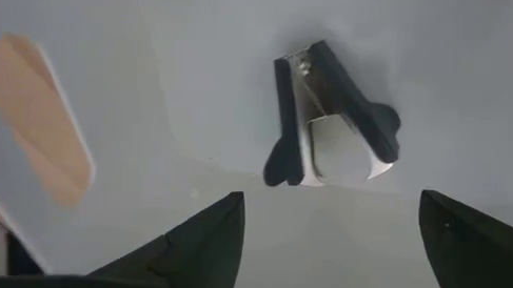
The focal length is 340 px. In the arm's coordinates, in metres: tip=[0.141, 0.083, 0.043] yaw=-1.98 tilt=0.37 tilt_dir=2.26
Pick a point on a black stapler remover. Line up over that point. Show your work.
Black stapler remover: at (320, 94)
Spot straight below the gripper: (344, 142)
Offset right in the image ≈ -0.011 m
Offset up in the image ≈ 0.017 m
Image right, in the arm's axes = (cos(yaw), sin(yaw)) = (cos(-1.98), sin(-1.98)) = (-0.398, -0.917)
Image up, in the arm's axes = (-sin(yaw), cos(yaw)) = (0.917, -0.398)
Move = offset right × image right + offset up × image up = -0.011 × (-0.398, -0.917) + 0.017 × (0.917, -0.398) = (0.020, 0.003) m
Goal = tip + move = (0.141, 0.083) + (0.020, 0.003) = (0.161, 0.086) m
Distance to move = √(0.020² + 0.003²) = 0.02022 m
Lined up before the move (within 0.02 m)? 0.02022 ≥ 0.02, so no
